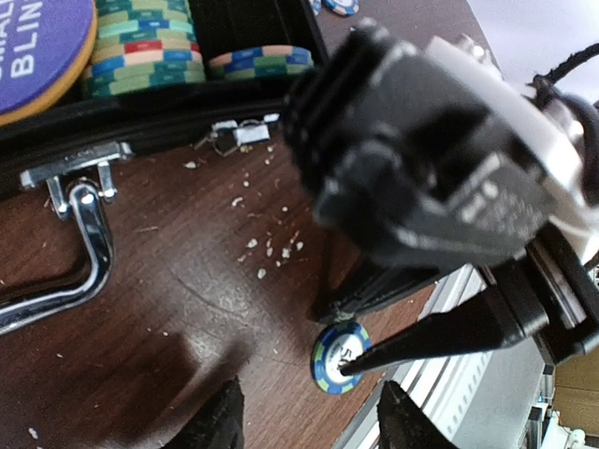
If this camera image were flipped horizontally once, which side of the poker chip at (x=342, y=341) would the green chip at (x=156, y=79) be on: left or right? Right
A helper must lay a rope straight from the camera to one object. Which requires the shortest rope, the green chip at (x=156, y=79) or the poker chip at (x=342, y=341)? The green chip
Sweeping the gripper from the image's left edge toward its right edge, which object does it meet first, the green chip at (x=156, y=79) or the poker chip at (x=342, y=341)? The green chip
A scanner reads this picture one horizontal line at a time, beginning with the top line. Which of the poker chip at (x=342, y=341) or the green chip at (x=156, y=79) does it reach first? The green chip
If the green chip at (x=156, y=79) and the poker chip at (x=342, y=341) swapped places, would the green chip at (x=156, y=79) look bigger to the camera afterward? No
